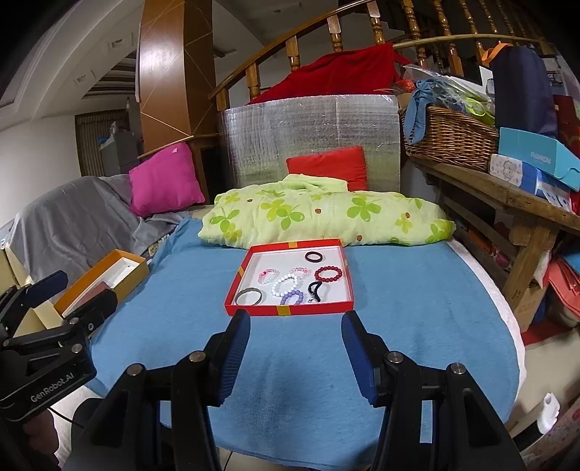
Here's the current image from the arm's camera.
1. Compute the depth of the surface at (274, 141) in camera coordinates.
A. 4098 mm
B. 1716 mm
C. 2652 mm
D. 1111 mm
D.
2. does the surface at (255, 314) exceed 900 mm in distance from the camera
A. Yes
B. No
B.
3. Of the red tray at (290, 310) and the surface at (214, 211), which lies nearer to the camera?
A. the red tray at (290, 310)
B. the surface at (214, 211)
A.
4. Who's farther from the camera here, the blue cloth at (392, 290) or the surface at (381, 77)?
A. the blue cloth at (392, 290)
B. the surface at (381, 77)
B.
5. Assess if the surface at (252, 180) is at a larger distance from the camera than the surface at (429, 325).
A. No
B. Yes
B.
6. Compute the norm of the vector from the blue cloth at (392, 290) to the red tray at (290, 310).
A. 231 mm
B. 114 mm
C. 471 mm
A.
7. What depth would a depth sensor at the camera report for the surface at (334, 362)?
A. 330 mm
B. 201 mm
A.
